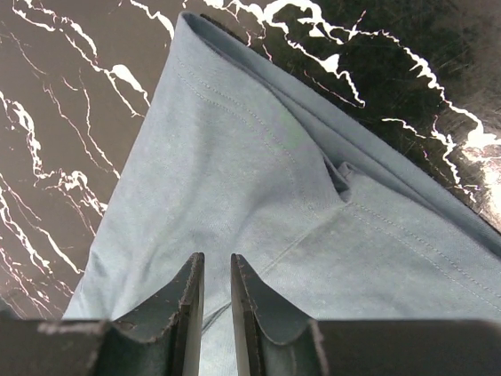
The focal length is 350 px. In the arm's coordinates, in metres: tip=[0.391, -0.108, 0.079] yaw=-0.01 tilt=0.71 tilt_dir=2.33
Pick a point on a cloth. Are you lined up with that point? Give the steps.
Cloth: pixel (245, 164)
Going straight down, the gripper lands at: (272, 216)
Offset right in the image ≈ -0.016 m
Offset up in the image ≈ 0.028 m
Image right, in the arm's axes = (cos(yaw), sin(yaw)) = (cos(-0.01), sin(-0.01)) = (1.000, -0.010)
Image up, in the arm's axes = (-sin(yaw), cos(yaw)) = (0.010, 1.000)
Move = offset right · image right + offset up · image up = -0.016 · (1.000, -0.010) + 0.028 · (0.010, 1.000) = (-0.016, 0.028) m
New position = tip + move = (0.391, -0.108) + (-0.016, 0.028) = (0.375, -0.080) m
Length of the move = √((-0.016)² + 0.028²) = 0.032 m
Lined up (within 0.02 m)? 0.032 ≥ 0.02, so no
